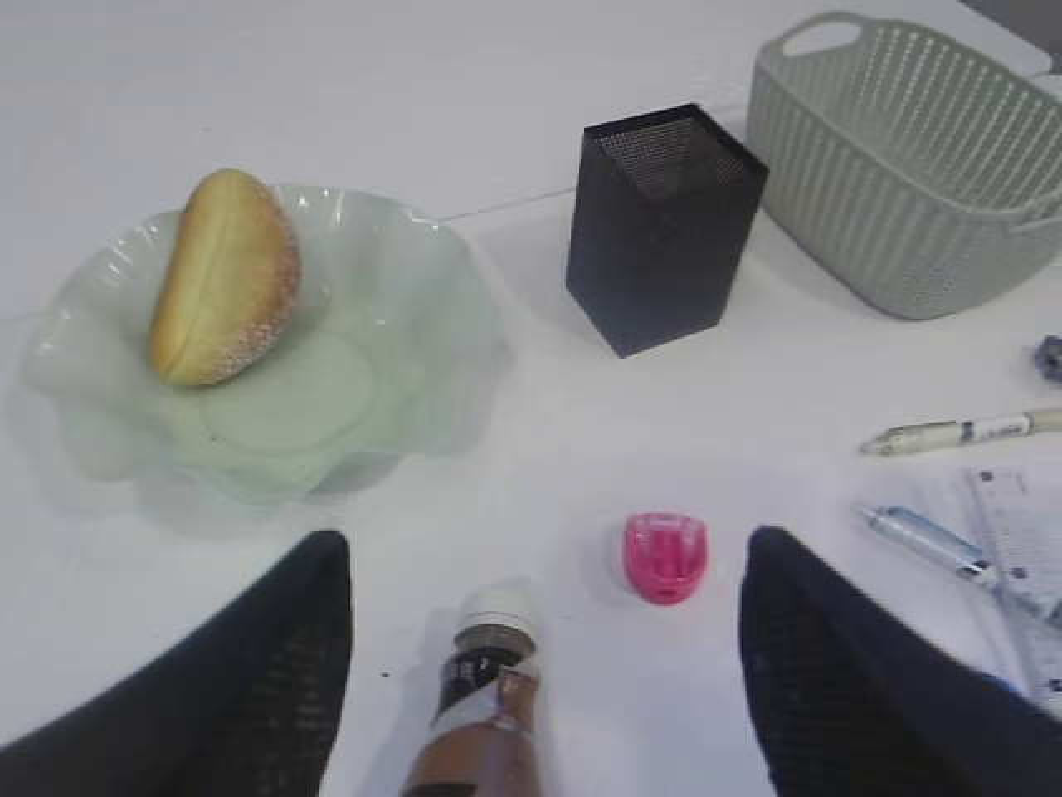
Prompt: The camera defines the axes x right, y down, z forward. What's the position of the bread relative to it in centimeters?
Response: (-14.8, -4.0, 40.2)

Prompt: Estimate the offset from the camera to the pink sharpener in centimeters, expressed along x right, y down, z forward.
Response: (6.0, 7.9, 36.8)

